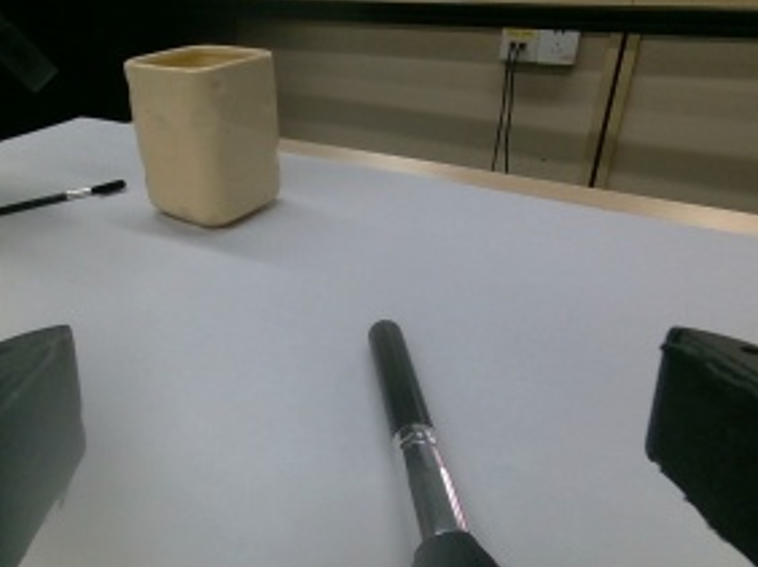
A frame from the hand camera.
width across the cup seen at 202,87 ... 9.5 centimetres
